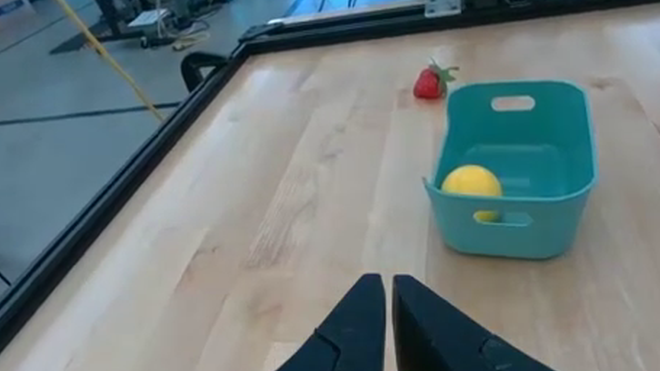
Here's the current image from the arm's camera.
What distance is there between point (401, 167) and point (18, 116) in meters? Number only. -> 4.063
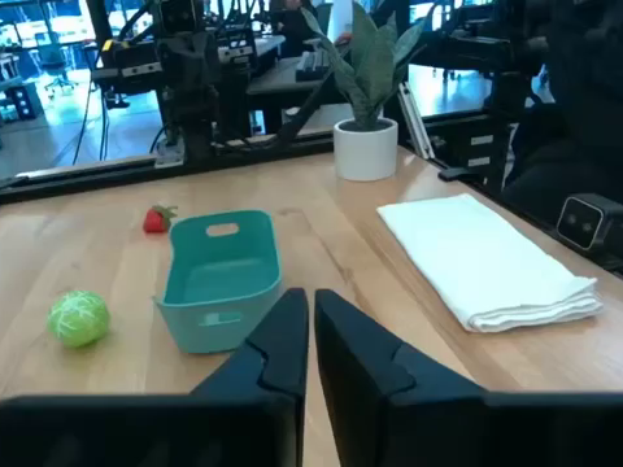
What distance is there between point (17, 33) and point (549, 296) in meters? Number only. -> 5.361
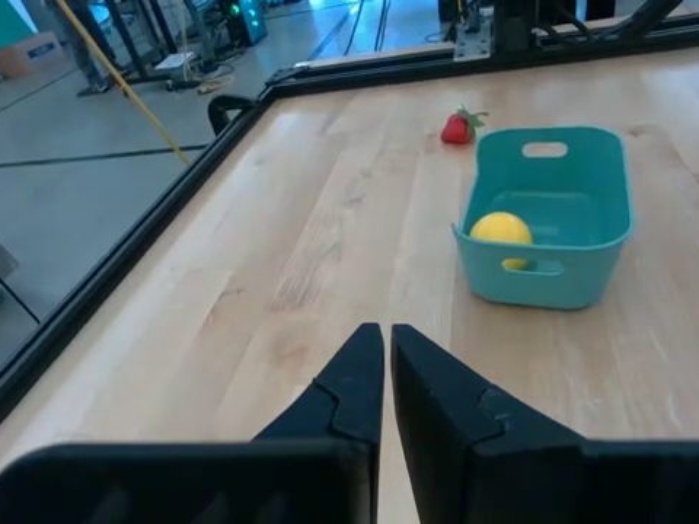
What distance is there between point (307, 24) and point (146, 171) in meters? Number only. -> 3.066
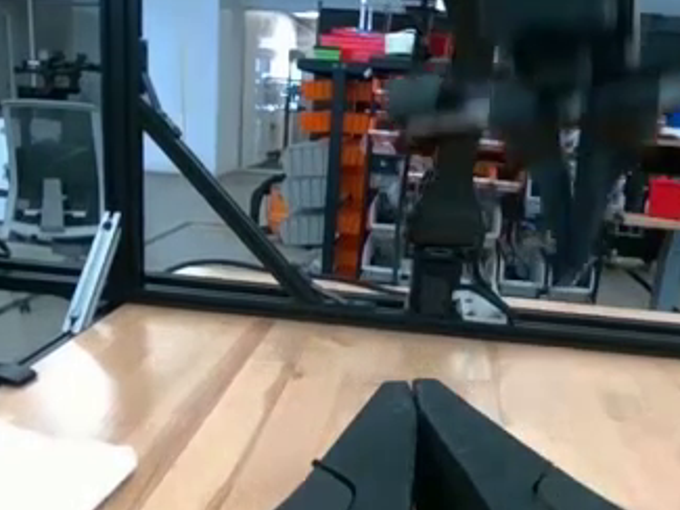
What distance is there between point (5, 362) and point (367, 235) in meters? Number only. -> 2.207
